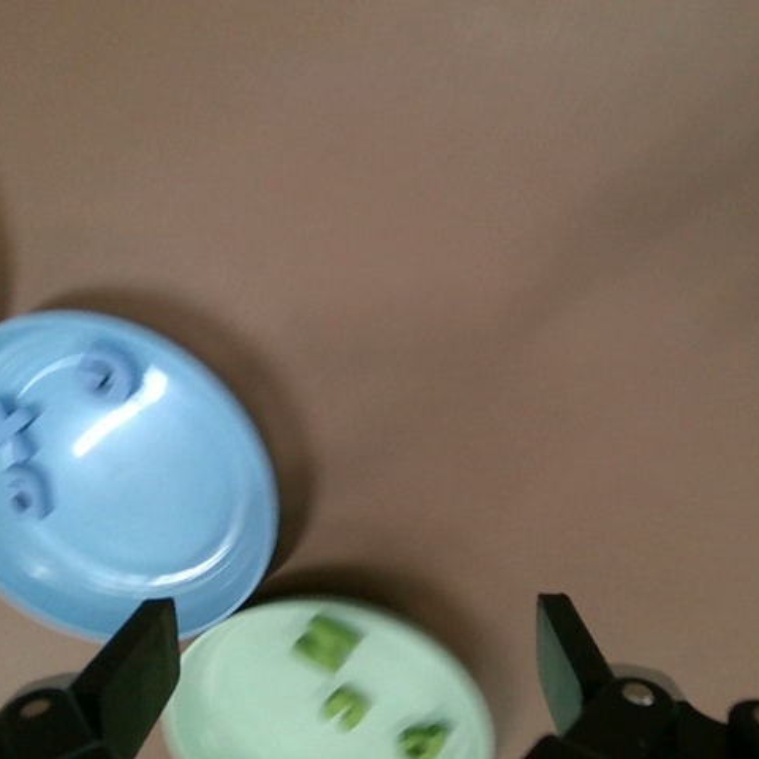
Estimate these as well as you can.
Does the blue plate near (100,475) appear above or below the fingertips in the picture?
In the picture, the blue plate near (100,475) is above the fingertips.

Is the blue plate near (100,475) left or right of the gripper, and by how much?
161 millimeters to the left.

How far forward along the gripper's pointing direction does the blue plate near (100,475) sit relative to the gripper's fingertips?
191 millimeters in the pointing direction.

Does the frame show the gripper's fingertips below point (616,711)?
No.

